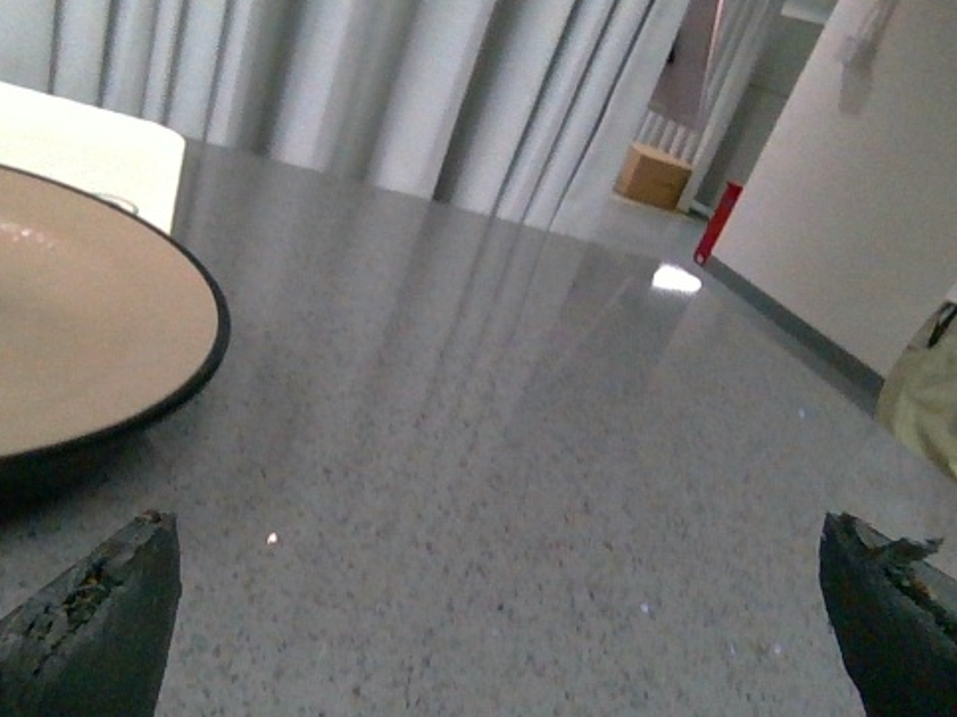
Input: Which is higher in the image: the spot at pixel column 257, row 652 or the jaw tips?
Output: the jaw tips
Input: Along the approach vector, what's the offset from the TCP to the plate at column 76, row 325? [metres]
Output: 0.179m
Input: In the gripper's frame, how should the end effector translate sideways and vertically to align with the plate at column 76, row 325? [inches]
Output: 5.3in left; 2.5in down
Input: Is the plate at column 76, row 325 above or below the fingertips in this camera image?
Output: above
